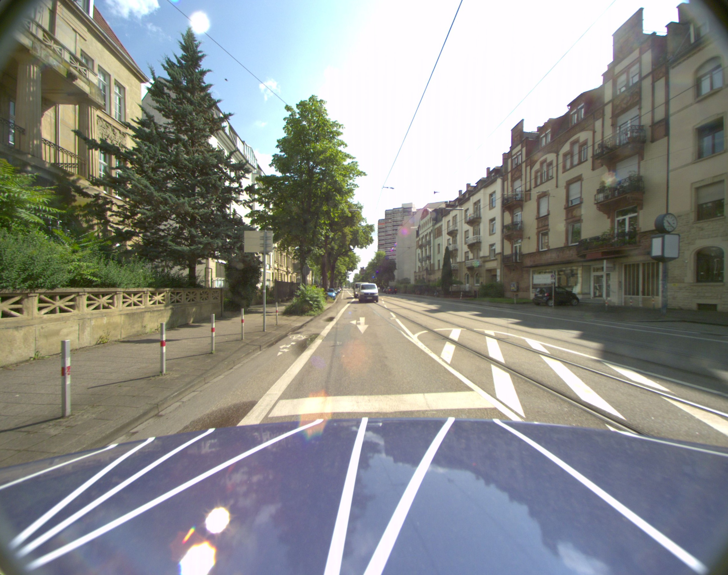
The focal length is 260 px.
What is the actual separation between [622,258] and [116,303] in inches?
1086

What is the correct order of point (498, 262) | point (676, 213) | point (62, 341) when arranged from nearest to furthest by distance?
point (62, 341)
point (676, 213)
point (498, 262)

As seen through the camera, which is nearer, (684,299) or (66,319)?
(66,319)

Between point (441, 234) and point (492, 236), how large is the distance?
777 inches

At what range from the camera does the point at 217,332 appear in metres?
9.00

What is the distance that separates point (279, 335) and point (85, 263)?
530 cm

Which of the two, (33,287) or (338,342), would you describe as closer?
(33,287)

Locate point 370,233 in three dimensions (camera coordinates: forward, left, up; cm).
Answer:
(3764, -68, 839)

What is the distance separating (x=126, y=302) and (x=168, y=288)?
2162 millimetres

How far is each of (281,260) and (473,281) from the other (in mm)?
33969

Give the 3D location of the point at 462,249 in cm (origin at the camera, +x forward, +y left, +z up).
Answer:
(4387, -1664, 700)

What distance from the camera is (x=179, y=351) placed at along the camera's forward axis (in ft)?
21.4

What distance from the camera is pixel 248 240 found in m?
8.79

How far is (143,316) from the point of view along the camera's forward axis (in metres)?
7.63

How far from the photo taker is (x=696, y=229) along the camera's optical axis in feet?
47.6

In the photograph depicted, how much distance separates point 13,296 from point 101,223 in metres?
6.14

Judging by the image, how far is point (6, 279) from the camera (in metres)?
4.51

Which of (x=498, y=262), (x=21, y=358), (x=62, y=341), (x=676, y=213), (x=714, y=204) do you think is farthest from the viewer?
(x=498, y=262)

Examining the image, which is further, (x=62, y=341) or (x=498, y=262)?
(x=498, y=262)

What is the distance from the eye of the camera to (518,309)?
64.6ft

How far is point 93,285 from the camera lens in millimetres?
6181

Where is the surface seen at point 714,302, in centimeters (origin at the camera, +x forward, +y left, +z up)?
(1381, -1886, -67)

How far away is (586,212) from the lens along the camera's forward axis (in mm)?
21246
